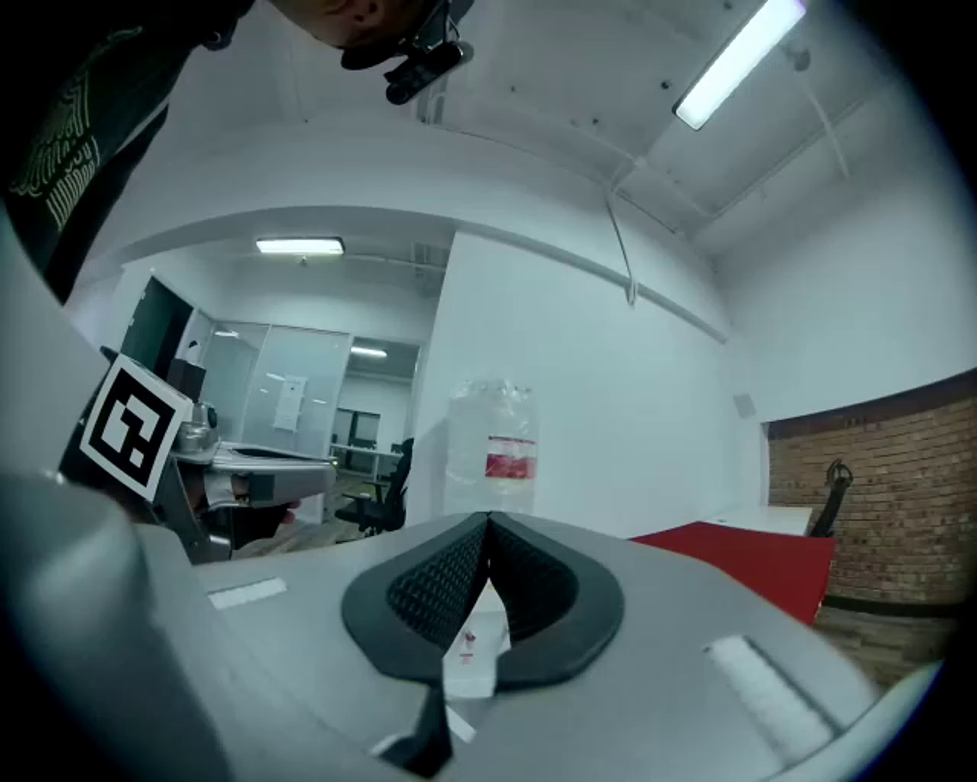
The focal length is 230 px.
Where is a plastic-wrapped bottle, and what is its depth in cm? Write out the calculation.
Position in the image: (493, 429)
Edges: (449, 446), (536, 446)
Span in pixels = 536 − 449 = 87 px
True span ≈ 21.4 cm
Distance from the camera = focal length × true span / span in pixels = 230 × 21.4 / 87 = 56.6 cm
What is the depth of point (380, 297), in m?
2.465
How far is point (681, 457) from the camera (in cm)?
98.3
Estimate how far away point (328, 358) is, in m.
2.419
